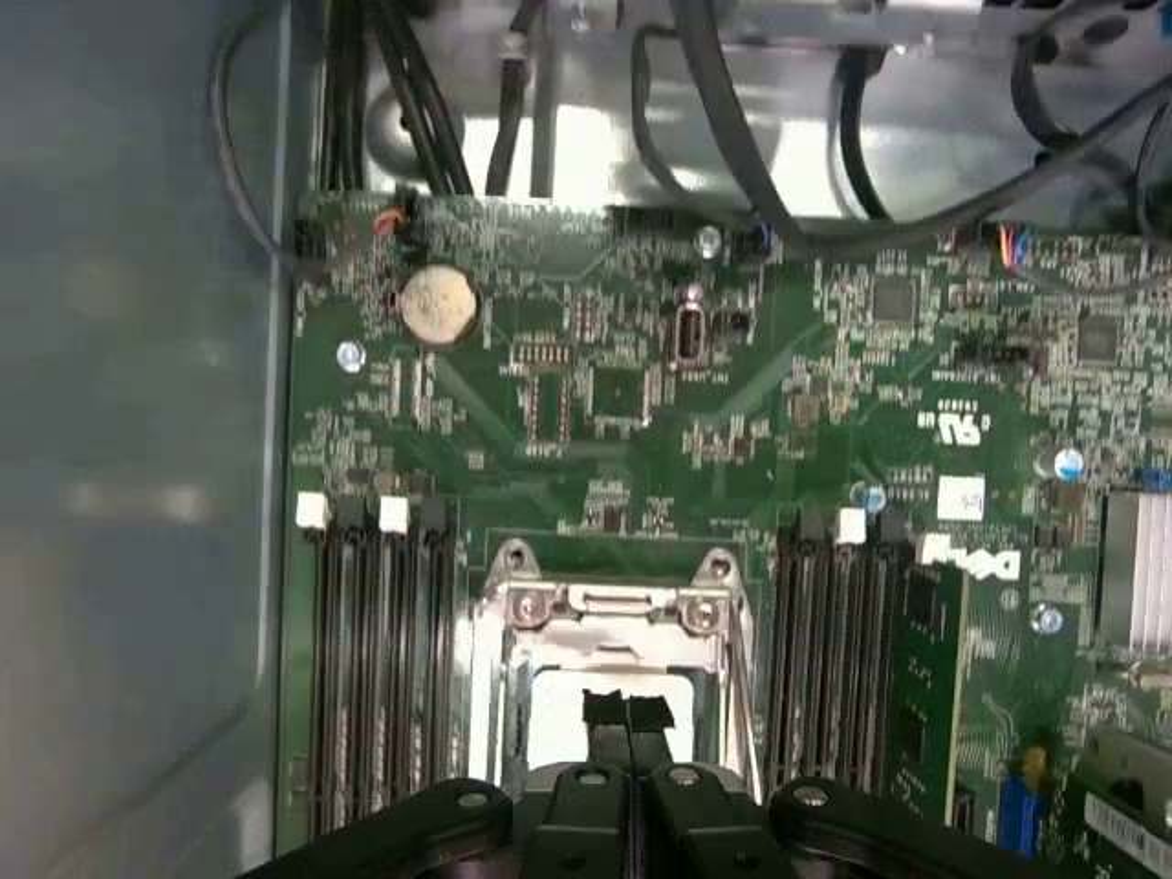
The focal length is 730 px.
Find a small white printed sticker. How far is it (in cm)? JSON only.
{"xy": [958, 493], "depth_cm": 20.1}
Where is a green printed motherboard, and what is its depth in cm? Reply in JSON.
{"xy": [909, 447], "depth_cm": 20.1}
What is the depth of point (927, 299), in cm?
19.9
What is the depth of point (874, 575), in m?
0.196
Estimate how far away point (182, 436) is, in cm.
14.9
